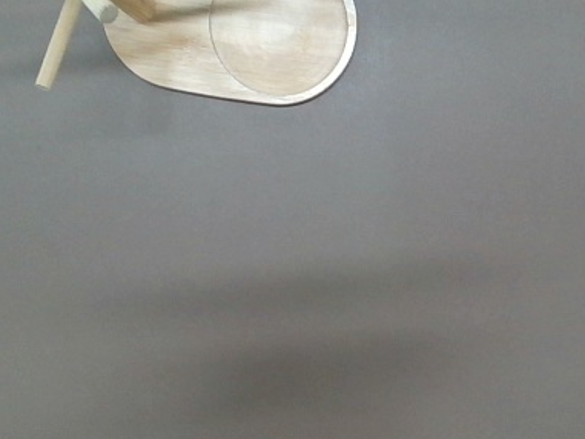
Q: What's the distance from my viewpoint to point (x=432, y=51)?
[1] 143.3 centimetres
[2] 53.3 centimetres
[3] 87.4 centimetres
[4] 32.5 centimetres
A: 2
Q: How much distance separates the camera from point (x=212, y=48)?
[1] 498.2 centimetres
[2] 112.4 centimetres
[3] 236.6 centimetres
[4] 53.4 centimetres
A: 4
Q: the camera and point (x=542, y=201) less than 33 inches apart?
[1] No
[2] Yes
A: 2
